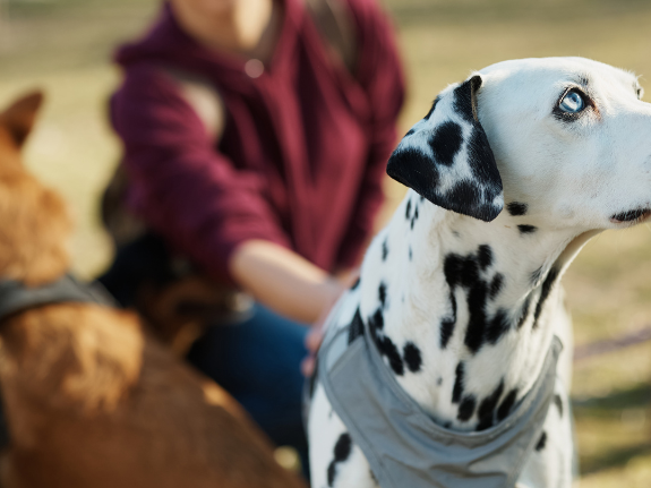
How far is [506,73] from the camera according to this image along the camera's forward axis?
5.85 feet

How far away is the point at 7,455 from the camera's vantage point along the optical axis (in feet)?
8.66

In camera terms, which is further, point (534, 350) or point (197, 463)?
point (197, 463)

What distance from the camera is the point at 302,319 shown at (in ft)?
9.06

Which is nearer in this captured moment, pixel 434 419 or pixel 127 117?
pixel 434 419

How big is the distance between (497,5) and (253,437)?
1706 cm

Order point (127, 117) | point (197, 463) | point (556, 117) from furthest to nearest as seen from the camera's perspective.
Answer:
point (127, 117)
point (197, 463)
point (556, 117)

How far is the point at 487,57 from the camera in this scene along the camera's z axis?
13098mm

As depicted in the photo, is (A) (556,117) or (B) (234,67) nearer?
(A) (556,117)

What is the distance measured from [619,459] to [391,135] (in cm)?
217

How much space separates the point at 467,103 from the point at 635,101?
1.32ft

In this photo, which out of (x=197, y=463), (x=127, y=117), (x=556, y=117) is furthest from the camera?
(x=127, y=117)

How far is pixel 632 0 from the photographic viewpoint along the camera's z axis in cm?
1656

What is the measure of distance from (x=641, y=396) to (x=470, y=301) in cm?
333

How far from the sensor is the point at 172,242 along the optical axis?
321cm

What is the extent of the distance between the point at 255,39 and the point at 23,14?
18018mm

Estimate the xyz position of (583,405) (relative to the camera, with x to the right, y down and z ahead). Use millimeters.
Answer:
(1533, 964, 4529)

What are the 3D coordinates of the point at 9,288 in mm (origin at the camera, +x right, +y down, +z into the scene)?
(-1052, 148, 2744)

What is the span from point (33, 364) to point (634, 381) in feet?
11.9

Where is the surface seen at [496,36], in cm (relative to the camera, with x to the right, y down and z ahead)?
(328, -398, 1481)

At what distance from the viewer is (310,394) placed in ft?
7.49

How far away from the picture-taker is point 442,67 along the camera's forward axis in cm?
1269

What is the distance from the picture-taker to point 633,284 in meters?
5.96
